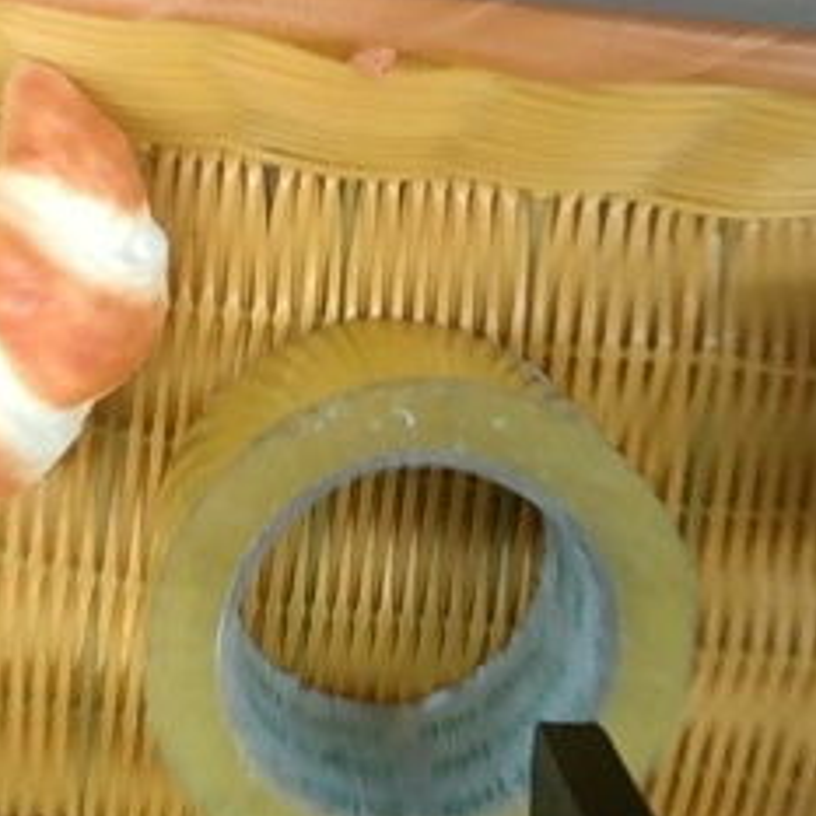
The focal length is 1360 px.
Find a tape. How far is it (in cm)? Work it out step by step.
Location: (383, 800)
Edges: (193, 797), (602, 434)
Span in the image = sqrt((602 - 193)^2 + (797 - 434)^2) = 547 px
True span: about 11.1 cm
Distance from the camera = focal length * true span / span in the image = 1360 * 11.1 / 547 = 27.6 cm
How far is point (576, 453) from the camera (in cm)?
26.3
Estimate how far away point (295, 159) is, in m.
0.30
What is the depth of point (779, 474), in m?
0.32
